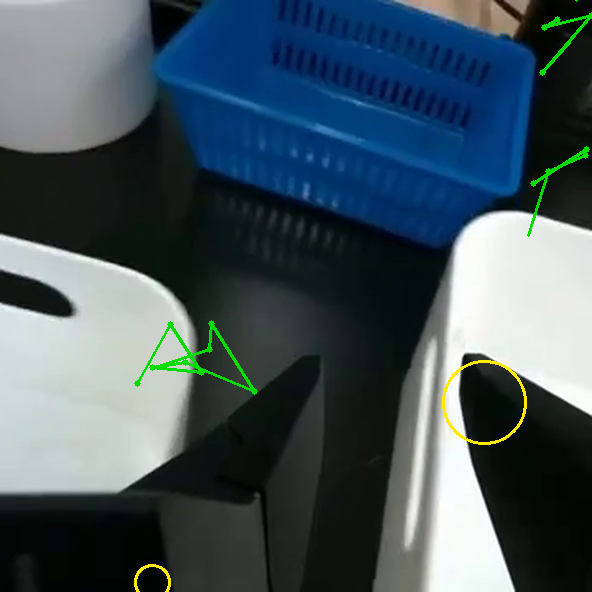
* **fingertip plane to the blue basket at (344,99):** 9.2 inches
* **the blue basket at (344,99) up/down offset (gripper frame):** 2.1 inches up
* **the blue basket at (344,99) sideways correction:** 0.7 inches to the left
